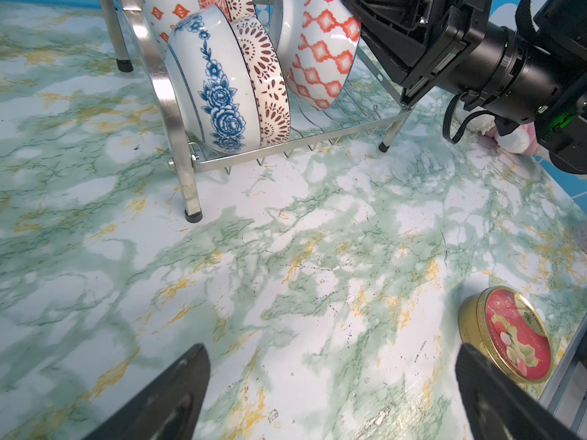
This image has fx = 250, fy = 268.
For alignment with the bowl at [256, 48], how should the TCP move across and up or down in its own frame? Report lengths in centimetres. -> left: 5.8, up: 10.7
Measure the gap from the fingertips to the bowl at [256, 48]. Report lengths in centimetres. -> 21.6
